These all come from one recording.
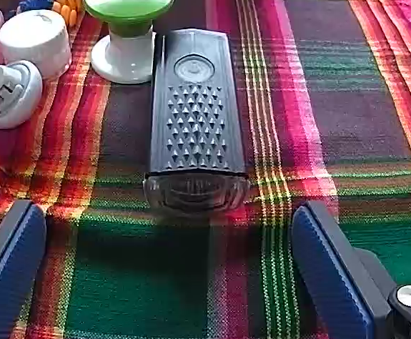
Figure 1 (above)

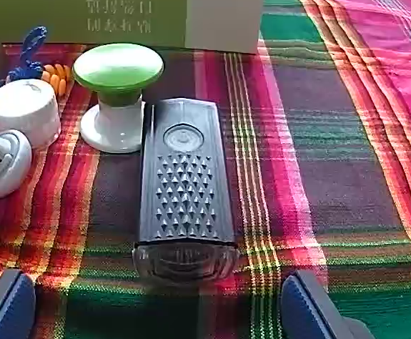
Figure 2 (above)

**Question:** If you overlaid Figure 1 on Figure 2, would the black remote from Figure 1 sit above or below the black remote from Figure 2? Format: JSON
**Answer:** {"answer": "above"}

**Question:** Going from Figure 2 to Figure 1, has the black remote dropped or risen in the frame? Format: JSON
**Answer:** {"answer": "risen"}

